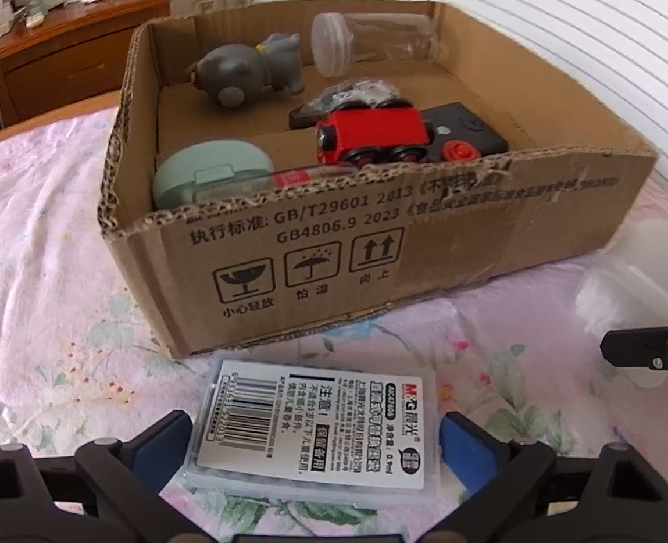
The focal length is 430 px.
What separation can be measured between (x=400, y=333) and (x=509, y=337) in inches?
2.09

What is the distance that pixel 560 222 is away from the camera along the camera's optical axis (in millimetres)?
184

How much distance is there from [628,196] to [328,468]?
0.648ft

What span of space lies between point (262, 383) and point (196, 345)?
32 millimetres

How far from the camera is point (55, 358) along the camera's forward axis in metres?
0.17

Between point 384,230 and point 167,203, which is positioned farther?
point 167,203

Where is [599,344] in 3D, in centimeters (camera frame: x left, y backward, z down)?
(-13.6, -19.0, 3.4)

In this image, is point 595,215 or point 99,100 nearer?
point 595,215

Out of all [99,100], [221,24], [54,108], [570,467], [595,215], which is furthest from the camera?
[54,108]

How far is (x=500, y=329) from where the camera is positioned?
0.627 feet

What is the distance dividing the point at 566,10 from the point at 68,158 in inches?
22.03

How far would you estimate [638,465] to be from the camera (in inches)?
2.80

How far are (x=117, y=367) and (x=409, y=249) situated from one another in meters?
0.13

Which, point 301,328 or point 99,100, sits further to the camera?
point 99,100

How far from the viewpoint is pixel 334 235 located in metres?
0.14

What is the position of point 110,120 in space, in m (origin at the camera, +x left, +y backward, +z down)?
(0.172, -0.292, -0.122)

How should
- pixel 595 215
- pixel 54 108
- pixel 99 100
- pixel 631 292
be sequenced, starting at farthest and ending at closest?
pixel 54 108
pixel 99 100
pixel 595 215
pixel 631 292

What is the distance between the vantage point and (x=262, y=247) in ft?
0.45

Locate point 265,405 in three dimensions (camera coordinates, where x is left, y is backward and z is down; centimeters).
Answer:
(2.4, -14.7, 4.7)

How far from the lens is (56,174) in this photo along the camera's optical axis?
0.25m

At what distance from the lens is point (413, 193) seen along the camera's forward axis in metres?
0.14

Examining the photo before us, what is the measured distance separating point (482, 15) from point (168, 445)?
657 mm

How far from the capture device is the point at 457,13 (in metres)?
0.31
